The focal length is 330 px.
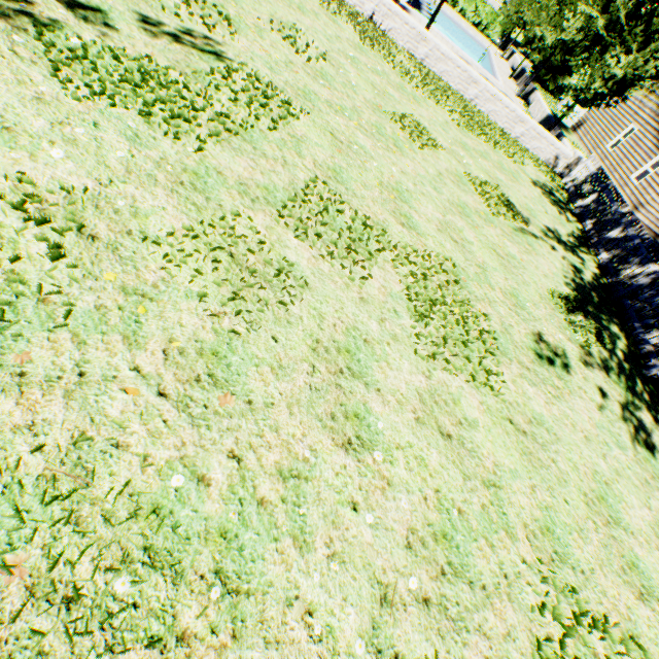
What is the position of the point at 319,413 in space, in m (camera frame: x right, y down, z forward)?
(-0.09, 0.78, 3.05)

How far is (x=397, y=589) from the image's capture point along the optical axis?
2580 mm

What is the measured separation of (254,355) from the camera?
9.98 ft

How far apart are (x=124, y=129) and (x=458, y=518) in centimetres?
545

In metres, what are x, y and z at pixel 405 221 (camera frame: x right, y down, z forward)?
(1.31, -1.87, 5.72)

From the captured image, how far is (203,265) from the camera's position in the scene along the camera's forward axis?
10.6 ft

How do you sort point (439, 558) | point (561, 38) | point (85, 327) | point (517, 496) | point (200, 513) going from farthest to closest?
point (561, 38), point (517, 496), point (439, 558), point (85, 327), point (200, 513)

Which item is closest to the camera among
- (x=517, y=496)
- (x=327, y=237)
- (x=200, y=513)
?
(x=200, y=513)

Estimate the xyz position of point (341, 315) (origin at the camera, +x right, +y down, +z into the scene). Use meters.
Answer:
(0.14, -0.16, 3.83)

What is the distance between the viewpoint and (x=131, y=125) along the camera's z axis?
3760 mm

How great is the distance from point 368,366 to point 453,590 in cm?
208

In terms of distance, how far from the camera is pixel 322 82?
7.02 metres

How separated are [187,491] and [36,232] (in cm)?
242

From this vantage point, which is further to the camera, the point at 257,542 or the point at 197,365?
the point at 197,365

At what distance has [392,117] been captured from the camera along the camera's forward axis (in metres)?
8.09

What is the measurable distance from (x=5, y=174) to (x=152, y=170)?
1.24 m

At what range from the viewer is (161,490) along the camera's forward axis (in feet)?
7.22

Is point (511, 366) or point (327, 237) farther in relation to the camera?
point (511, 366)

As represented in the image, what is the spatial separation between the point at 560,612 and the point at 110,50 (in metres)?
8.12

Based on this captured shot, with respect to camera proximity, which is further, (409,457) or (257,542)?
(409,457)

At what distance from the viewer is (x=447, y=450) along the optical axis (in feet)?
11.6

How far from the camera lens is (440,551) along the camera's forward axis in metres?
2.91

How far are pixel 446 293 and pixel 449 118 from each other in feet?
28.7
